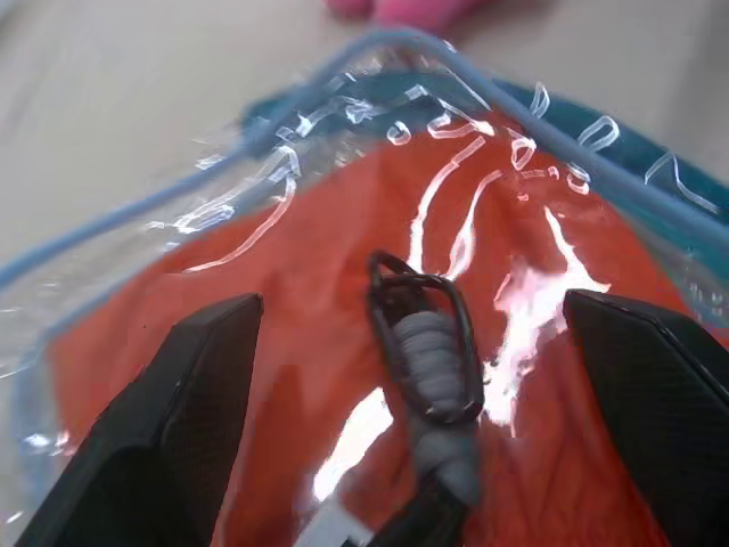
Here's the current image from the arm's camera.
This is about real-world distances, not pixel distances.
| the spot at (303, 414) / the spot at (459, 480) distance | 1.5in |
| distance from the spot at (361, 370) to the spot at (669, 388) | 2.3in |
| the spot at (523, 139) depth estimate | 5.1in |
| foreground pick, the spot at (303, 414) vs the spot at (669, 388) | The spot at (669, 388) |
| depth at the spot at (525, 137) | 5.2in |
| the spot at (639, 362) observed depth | 2.9in |
